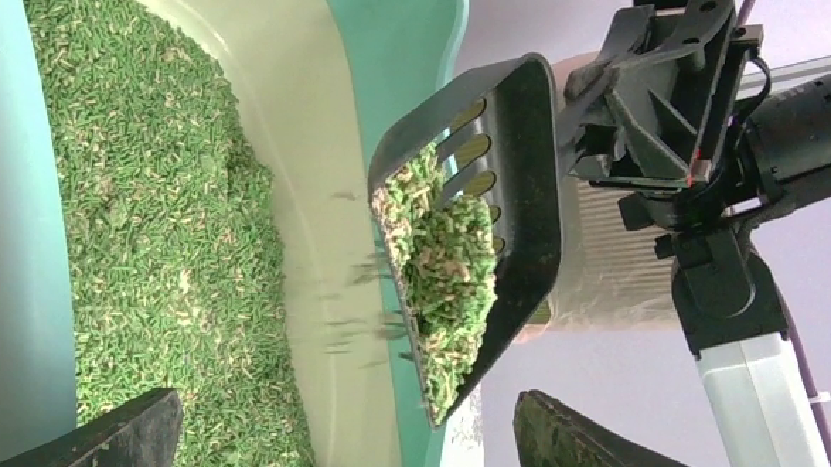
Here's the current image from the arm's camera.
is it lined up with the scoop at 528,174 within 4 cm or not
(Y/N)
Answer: N
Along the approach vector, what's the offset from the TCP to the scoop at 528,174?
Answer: 12.0 cm
